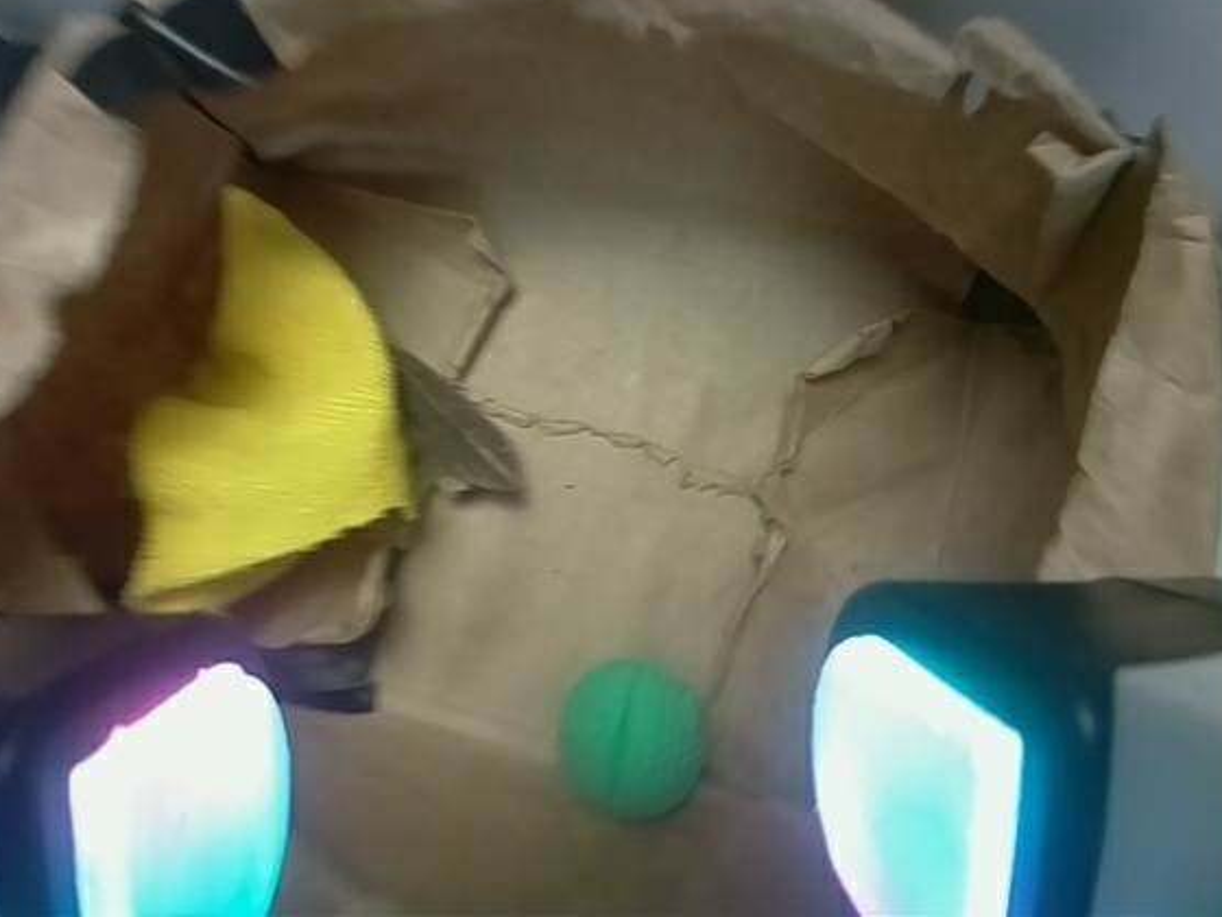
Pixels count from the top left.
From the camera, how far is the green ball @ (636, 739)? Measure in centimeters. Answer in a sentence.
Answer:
From the lens, the green ball @ (636, 739) is about 18.0 centimeters away.
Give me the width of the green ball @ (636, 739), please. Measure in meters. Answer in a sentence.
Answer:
The true width of the green ball @ (636, 739) is 0.038 meters.
